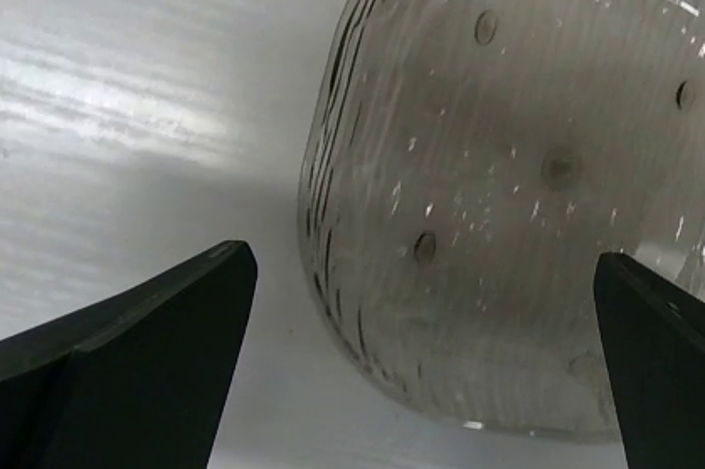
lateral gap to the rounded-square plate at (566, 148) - 40mm to the right.
